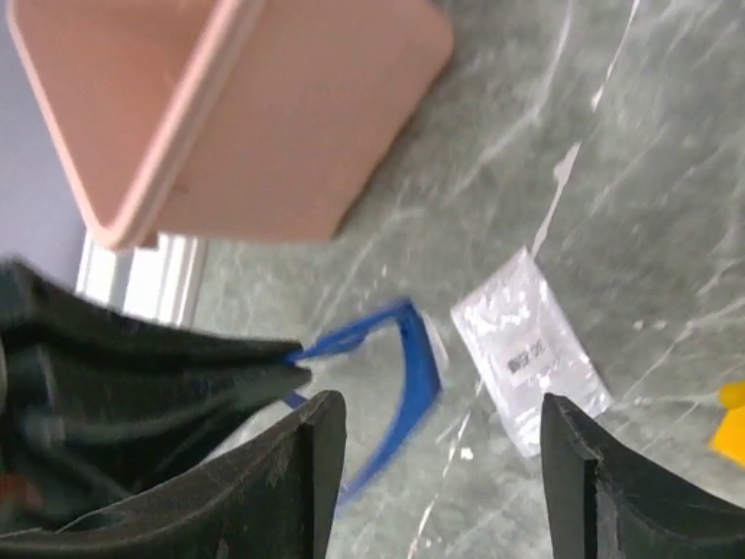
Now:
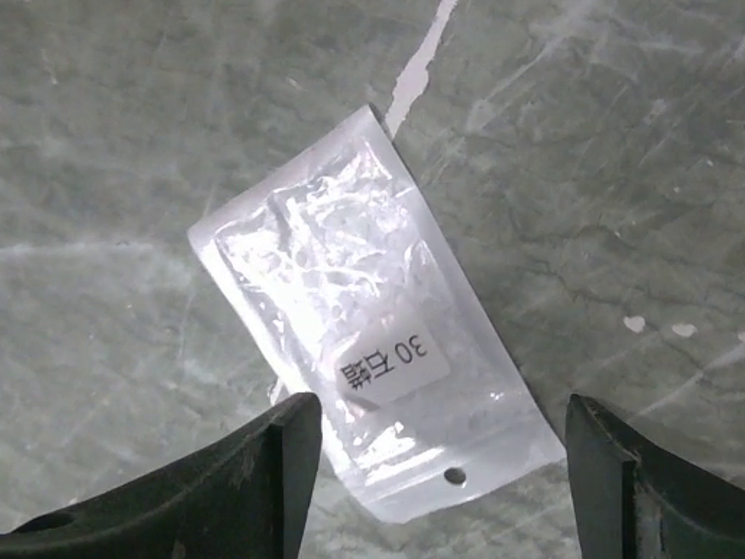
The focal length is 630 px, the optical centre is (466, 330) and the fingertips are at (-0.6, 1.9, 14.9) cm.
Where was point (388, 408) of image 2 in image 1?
[527, 382]
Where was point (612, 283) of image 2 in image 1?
[626, 306]
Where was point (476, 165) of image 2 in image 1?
[567, 263]
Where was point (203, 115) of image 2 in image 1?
[462, 260]
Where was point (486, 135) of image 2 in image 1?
[570, 250]
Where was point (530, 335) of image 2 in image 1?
[592, 337]
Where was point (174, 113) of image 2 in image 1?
[451, 262]
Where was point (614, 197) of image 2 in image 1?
[621, 269]
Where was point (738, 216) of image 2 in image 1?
[674, 267]
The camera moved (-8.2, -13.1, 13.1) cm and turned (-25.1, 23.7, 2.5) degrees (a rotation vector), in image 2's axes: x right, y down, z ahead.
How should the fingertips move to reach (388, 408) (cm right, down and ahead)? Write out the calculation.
Match in image 1: (527, 382)
Lens distortion: small
Corrected for the turn = (527, 382) rotated by (25.1, -23.7, -2.5) degrees = (246, 90)
Parallax in y = 90 − 408 = -318 px
Pixels from centre = 90 − 330 = -240 px
Depth = (focal length × move down − pixels from centre × move ahead) ÷ parallax = (630 × (-13.1) − (-240) × 13.1) ÷ (-318) = (-8253 − (-3144)) ÷ (-318) = -5109 ÷ (-318) = 16.1 cm
Right of the camera = (x − centre x) × depth ÷ focal length = (388 − 466) × 16.1 ÷ 630 = -2.0 cm
Down from the camera = (y − centre y) × depth ÷ focal length = (408 − 330) × 16.1 ÷ 630 = 2.0 cm
Offset = (right, down, depth) − fingertips = (-2.0, 2.0, 16.1) − (-0.6, 1.9, 14.9) = (-1.4, 0.1, 1.2) cm
If I closed now, would that point be between the fingertips? maybe
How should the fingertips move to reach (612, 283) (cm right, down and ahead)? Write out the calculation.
Match in image 1: (626, 306)
Lens distortion: small
Corrected for the turn = (626, 306) rotated by (25.1, -23.7, -2.5) degrees = (352, 2)
Parallax in y = 2 − 283 = -281 px
Pixels from centre = 2 − 330 = -328 px
Depth = (focal length × move down − pixels from centre × move ahead) ÷ parallax = (630 × (-13.1) − (-328) × 13.1) ÷ (-281) = (-8253 − (-4296.8)) ÷ (-281) = -3956.2 ÷ (-281) = 14.1 cm
Right of the camera = (x − centre x) × depth ÷ focal length = (612 − 466) × 14.1 ÷ 630 = 3.3 cm
Down from the camera = (y − centre y) × depth ÷ focal length = (283 − 330) × 14.1 ÷ 630 = -1.1 cm
Offset = (right, down, depth) − fingertips = (3.3, -1.1, 14.1) − (-0.6, 1.9, 14.9) = (3.9, -3.0, -0.8) cm
If I closed now, would that point be between the fingertips? no
